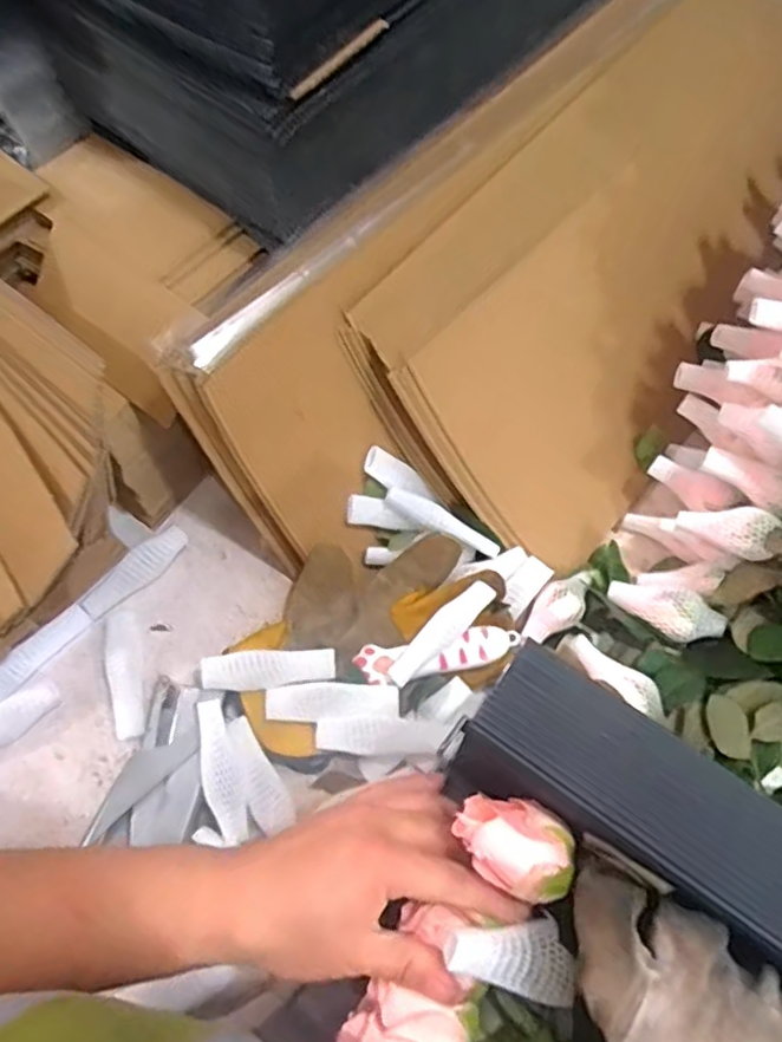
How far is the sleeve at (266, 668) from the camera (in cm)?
51.4
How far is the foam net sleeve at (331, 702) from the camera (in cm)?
50.8
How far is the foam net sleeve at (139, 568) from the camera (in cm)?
57.2
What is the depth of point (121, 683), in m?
0.534
